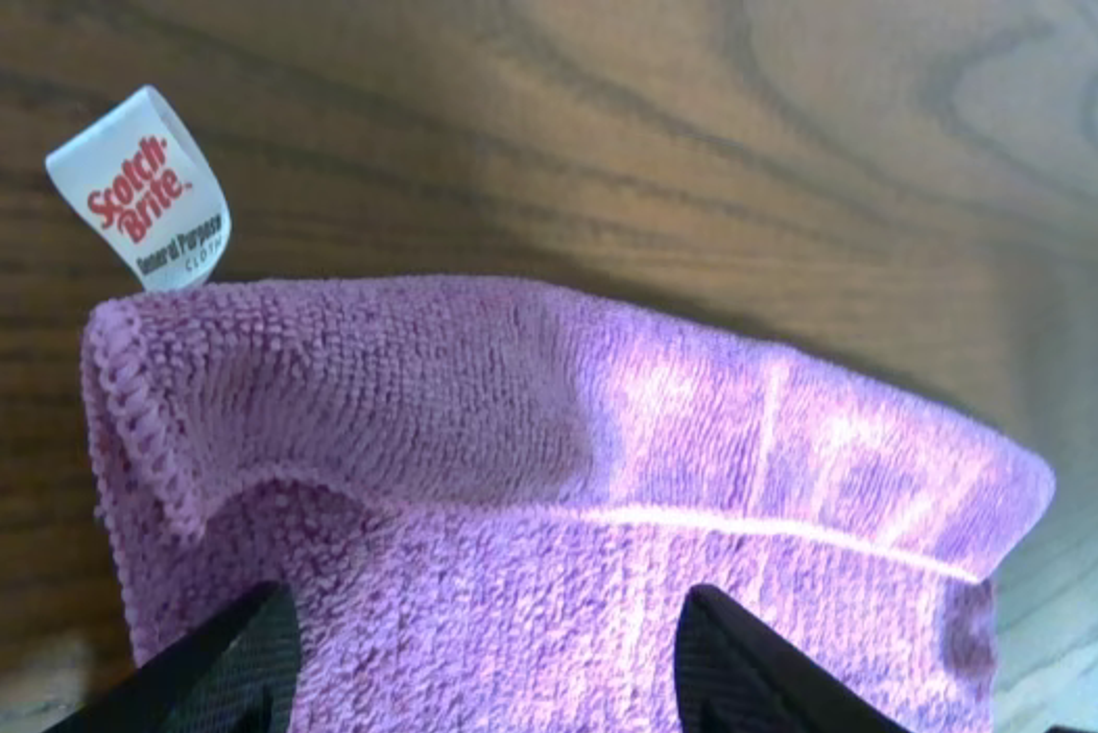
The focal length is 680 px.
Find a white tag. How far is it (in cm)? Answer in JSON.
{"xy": [130, 174], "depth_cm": 9.9}
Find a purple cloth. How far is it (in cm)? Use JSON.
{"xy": [497, 456], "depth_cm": 10.9}
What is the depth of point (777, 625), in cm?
18.0
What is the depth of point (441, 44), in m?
0.13
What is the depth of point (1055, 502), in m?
0.30
